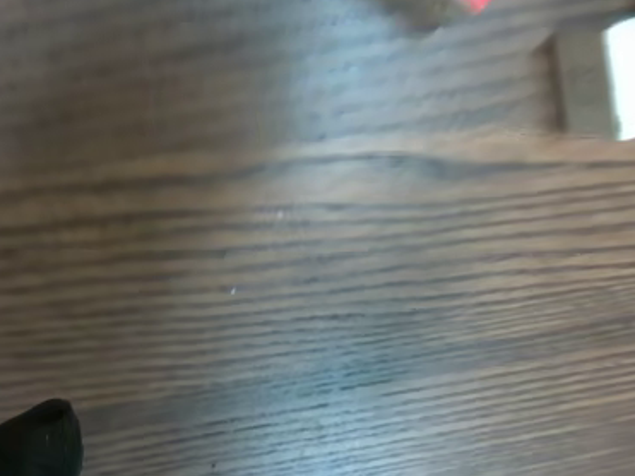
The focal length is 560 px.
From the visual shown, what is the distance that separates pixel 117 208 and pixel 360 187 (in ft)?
0.229

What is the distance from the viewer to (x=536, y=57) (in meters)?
0.165

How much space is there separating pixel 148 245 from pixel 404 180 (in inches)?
3.08

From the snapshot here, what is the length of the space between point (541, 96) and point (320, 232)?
0.081 meters

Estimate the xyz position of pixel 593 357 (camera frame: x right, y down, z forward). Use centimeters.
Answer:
(10.0, 4.3, 19.4)

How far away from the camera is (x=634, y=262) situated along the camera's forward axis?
0.186 m

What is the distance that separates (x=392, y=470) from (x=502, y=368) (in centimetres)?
5.3

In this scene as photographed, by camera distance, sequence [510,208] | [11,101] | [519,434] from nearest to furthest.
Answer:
[11,101] < [510,208] < [519,434]

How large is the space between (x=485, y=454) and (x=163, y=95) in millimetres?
162

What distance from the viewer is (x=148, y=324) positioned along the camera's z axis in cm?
17.1

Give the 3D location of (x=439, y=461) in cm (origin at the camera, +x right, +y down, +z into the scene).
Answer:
(4.4, 8.0, 19.6)

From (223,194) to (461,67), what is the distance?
0.262 feet

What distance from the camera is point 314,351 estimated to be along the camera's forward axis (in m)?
0.180

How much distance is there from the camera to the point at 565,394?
19.6cm

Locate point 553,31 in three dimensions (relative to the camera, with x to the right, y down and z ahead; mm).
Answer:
(72, -63, 163)

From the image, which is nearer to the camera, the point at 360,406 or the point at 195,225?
the point at 195,225

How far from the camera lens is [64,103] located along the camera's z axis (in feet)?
0.503

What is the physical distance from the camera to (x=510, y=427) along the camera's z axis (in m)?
0.197

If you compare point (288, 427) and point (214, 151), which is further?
point (288, 427)

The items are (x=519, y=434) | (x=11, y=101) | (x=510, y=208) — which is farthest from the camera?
(x=519, y=434)

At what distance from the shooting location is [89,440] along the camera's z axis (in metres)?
0.178

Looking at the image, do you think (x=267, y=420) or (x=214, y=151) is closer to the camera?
(x=214, y=151)

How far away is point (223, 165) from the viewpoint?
0.532ft
